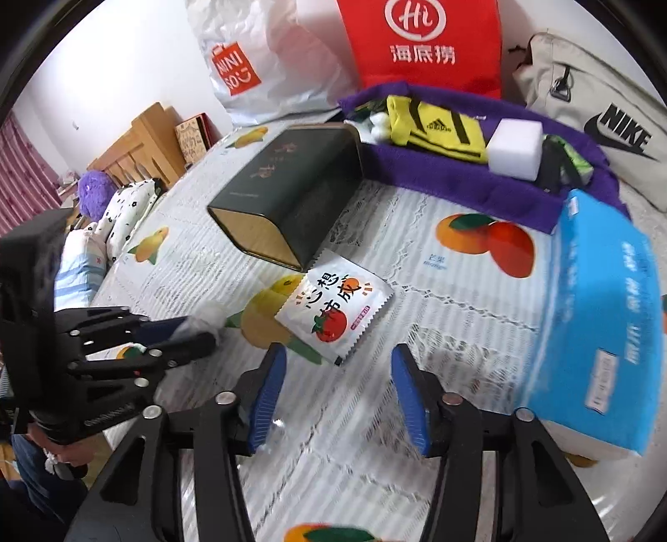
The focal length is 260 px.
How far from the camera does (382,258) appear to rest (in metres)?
0.187

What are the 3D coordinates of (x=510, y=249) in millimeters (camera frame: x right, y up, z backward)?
(132, 26, -164)

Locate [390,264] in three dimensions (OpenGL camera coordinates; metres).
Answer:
(0.037, 0.014, -0.182)

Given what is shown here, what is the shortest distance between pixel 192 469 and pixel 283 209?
19.8 centimetres

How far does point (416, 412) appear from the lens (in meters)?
0.077

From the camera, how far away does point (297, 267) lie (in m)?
0.197

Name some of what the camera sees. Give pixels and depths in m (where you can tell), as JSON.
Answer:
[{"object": "red bag", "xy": [421, 42]}, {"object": "white sponge", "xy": [517, 146], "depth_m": 0.168}, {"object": "blue tissue pack", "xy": [600, 307]}, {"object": "white wet-wipe packet", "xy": [333, 304], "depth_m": 0.172}, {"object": "white Miniso bag", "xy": [259, 62]}, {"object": "dark green tin", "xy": [292, 187], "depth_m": 0.157}]

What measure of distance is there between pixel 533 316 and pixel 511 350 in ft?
0.102

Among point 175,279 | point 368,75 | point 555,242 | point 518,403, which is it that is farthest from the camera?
point 368,75

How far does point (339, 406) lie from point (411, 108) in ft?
0.886

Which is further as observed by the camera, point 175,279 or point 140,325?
point 175,279

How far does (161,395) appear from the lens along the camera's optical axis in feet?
0.539

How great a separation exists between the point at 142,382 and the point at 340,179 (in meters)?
0.198

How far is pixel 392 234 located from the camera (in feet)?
0.644

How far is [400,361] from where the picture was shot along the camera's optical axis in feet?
0.345

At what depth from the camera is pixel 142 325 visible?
0.146 m

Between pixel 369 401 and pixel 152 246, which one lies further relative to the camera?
pixel 152 246

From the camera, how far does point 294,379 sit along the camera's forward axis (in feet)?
0.503
